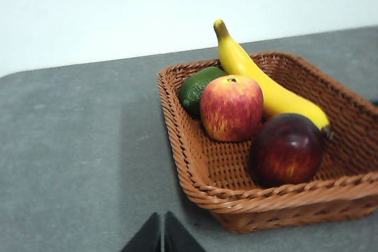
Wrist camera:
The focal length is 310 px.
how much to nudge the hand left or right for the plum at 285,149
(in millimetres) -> 99mm right
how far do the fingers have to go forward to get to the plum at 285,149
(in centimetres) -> 13.3cm
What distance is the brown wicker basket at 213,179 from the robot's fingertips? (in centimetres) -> 18.8cm
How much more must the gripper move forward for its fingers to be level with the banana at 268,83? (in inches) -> 10.8in
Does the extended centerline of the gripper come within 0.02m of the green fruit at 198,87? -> No
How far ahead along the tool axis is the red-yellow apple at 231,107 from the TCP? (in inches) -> 8.3in
